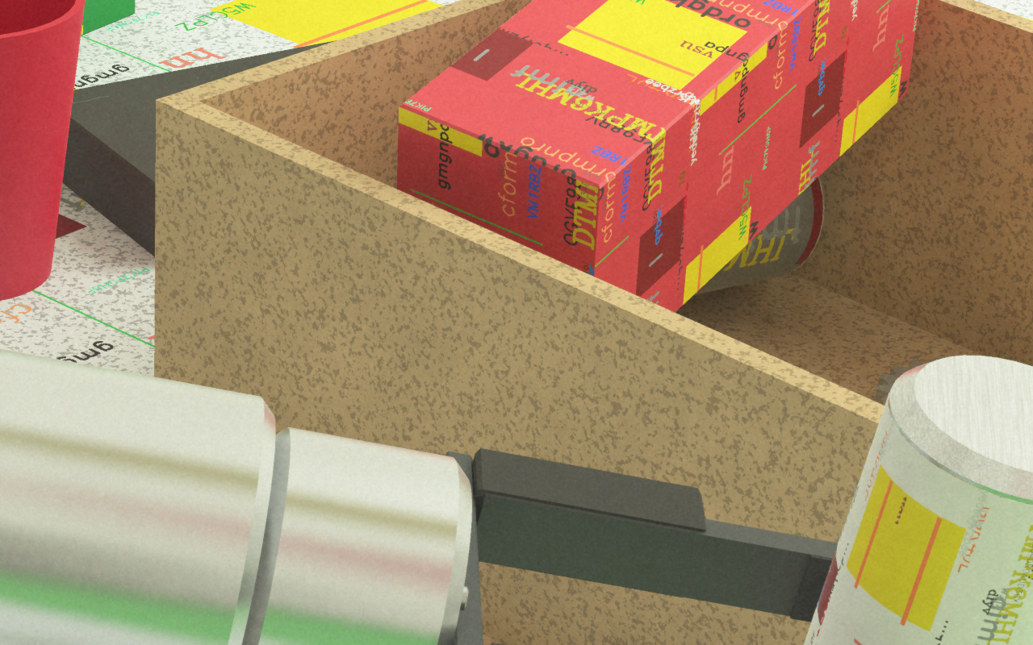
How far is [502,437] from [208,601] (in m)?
0.30

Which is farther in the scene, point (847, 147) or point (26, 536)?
point (847, 147)

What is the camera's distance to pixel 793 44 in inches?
42.31

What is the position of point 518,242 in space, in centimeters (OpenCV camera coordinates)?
(0.1, -2.3, 102.3)

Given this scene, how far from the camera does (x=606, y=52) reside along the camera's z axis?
3.438 feet

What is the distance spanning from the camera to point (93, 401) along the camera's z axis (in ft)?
2.35

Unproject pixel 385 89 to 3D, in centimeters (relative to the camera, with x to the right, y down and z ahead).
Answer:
(-4.1, -7.3, 112.6)

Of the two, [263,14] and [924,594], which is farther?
[263,14]

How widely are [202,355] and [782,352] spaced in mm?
215

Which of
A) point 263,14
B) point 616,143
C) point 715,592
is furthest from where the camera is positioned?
point 263,14

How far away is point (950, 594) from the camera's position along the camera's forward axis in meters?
0.72

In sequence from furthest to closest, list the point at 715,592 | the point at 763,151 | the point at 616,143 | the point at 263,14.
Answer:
the point at 263,14
the point at 763,151
the point at 616,143
the point at 715,592

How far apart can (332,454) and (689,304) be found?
0.51m

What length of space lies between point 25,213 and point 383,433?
0.713 feet

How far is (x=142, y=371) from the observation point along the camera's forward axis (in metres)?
1.17

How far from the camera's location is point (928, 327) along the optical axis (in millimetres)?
1218

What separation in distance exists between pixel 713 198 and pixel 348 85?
0.12 meters

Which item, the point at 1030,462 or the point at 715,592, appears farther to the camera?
the point at 715,592

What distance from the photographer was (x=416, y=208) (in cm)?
100.5

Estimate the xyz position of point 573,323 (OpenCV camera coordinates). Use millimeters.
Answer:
(15, 0, 969)

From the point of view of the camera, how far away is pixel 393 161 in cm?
114.1

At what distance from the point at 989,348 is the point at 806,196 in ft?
0.26

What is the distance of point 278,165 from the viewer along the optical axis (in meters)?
1.03
